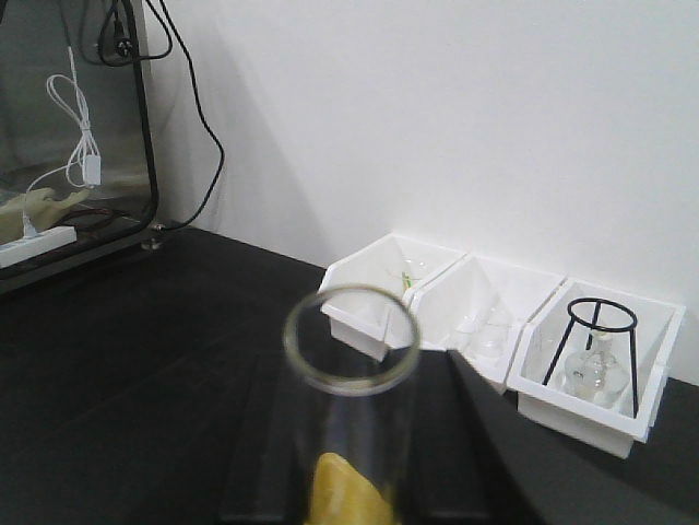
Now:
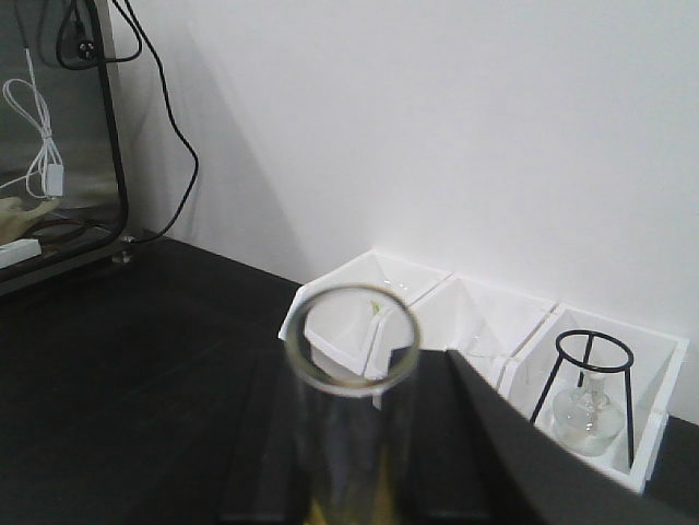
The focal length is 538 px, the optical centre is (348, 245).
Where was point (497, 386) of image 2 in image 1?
[514, 351]
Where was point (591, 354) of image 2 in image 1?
[599, 318]
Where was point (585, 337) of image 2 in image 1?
[593, 304]
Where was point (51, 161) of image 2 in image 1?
[90, 152]
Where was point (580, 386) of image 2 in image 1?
[588, 349]
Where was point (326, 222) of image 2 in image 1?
[347, 208]
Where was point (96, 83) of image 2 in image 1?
[131, 79]
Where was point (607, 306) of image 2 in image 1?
[612, 279]
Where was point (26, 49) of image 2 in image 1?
[69, 47]
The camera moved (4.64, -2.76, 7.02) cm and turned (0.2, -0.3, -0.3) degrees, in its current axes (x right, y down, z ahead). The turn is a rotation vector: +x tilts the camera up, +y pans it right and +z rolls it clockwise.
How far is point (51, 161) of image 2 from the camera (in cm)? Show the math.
Same point in image 1: (90, 152)
Lens distortion: small
Without the rotation = (90, 152) rotated by (-0.2, 0.3, 0.3) degrees = (94, 153)
Parallax in x = 94 - 51 = 43 px
Pixels from centre = 94 - 348 = -254 px
Depth = (focal length * move right - pixels from centre * move ahead) / parallax = (538 * 4.64 - (-254) * 7.02) / 43 = (2496.32 - (-1783.08)) / 43 = 4279.4 / 43 = 99.5 cm
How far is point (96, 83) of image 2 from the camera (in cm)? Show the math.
Same point in image 1: (131, 79)
Lens distortion: small
Without the rotation = (131, 79) rotated by (-0.2, 0.3, 0.3) degrees = (135, 80)
Parallax in x = 135 - 96 = 39 px
Pixels from centre = 135 - 348 = -213 px
Depth = (focal length * move right - pixels from centre * move ahead) / parallax = (538 * 4.64 - (-213) * 7.02) / 39 = (2496.32 - (-1495.26)) / 39 = 3991.58 / 39 = 102.3 cm
